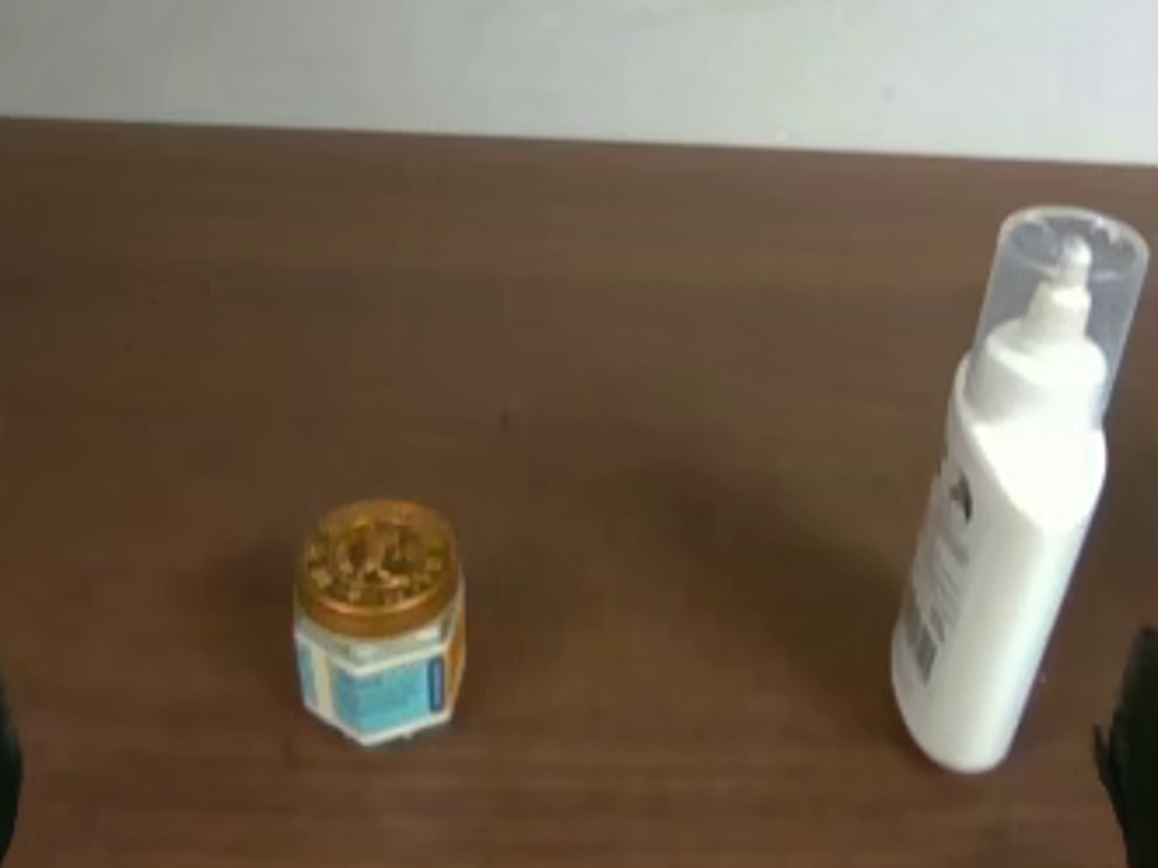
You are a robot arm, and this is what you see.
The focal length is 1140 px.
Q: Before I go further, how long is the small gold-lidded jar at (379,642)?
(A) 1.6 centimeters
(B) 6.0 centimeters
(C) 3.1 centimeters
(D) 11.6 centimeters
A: (B) 6.0 centimeters
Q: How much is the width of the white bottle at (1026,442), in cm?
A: 3.2 centimeters.
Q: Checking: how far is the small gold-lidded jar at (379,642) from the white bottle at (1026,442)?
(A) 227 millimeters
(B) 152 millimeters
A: (B) 152 millimeters
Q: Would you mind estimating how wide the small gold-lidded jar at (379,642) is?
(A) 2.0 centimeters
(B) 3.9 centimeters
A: (B) 3.9 centimeters
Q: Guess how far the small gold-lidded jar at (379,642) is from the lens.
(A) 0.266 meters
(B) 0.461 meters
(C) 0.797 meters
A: (A) 0.266 meters
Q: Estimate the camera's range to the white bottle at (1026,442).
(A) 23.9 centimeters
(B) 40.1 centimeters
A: (A) 23.9 centimeters
